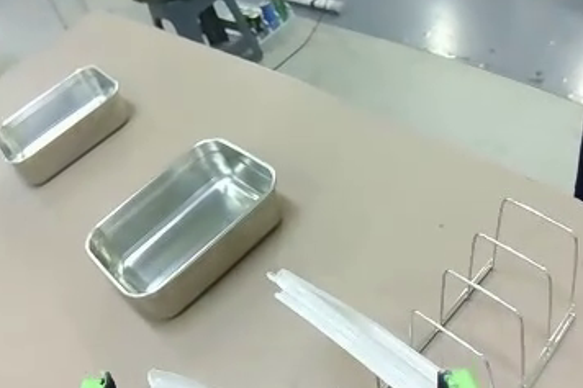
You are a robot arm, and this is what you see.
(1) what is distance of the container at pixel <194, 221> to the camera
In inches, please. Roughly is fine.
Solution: Maybe 25 in.
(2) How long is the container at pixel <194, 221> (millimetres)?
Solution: About 190 mm, I think.
